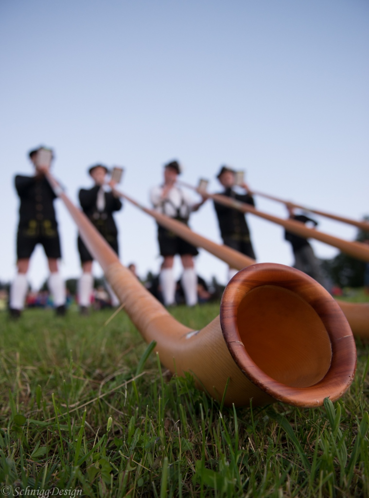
The blurred background figure at pixel x=37, y=232 and the point at x=278, y=296: which is further from the camera?
blurred background figure at pixel x=37, y=232
Check which of the point at x=25, y=240 and the point at x=298, y=360 is farther from the camera.
point at x=25, y=240
The point at x=266, y=352 is less than 1 m from camera, true?
no
I want to know how far the blurred background figure at pixel x=37, y=232 is from the point at x=266, y=352. [metres] Leave out the unit.
3.06
